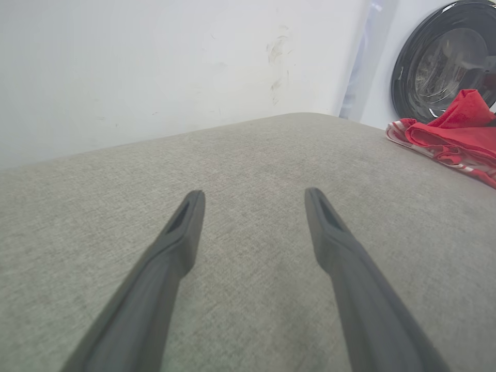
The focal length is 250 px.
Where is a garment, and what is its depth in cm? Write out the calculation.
Location: (482, 149)
Edges: (451, 167), (482, 99)
Size in pixels = sqrt((482 - 451)**2 + (167 - 99)**2) = 75 px
Physical size ~ 8.9 cm
Depth = focal length * physical size / size in pixels = 250 * 8.9 / 75 = 29.7 cm
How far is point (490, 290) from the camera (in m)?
0.159
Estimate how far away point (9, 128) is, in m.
0.323
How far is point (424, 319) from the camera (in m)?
0.132
